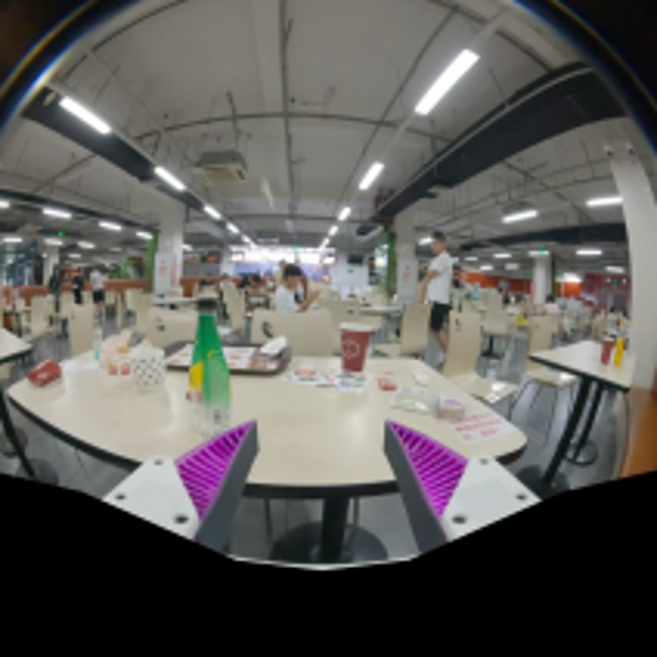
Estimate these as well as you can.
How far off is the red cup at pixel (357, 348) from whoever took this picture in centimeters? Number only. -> 74
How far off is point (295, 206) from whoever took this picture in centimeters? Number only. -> 695
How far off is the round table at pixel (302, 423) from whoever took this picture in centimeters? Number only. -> 45
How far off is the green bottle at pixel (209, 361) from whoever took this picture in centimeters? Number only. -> 34
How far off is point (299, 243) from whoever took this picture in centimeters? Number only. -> 774
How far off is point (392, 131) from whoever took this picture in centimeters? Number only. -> 330
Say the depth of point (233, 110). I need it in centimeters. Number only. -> 276
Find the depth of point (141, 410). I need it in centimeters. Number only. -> 40
